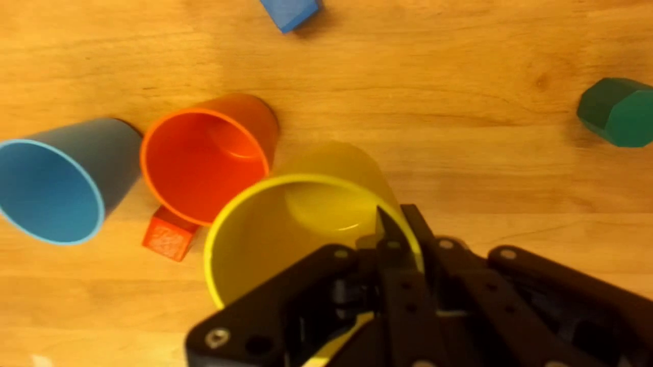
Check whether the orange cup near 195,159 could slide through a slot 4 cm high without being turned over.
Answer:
no
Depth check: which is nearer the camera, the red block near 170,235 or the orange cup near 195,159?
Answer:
The orange cup is nearer.
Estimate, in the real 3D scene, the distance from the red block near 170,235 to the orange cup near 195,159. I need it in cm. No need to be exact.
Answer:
9 cm or so.
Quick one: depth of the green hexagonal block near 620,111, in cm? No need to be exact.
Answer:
Somewhere near 23 cm.
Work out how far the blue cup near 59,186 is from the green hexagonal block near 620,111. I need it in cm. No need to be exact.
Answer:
I get 39 cm.
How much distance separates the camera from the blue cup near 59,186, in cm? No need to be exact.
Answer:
That's 28 cm.
